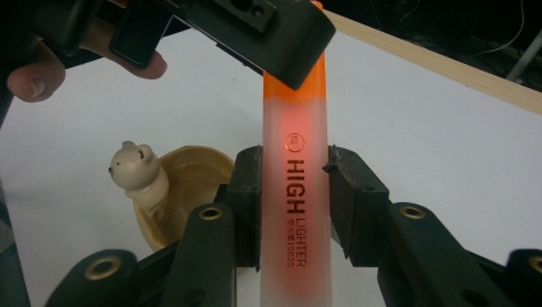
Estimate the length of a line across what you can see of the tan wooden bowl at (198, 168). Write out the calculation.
True size ≈ 6.6 cm
Edges: (140, 231), (213, 150)
Apparent size = √((213 - 140)² + (231 - 150)²) = 109 px
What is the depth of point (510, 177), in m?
0.266
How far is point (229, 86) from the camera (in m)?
0.371
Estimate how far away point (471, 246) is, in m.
0.220
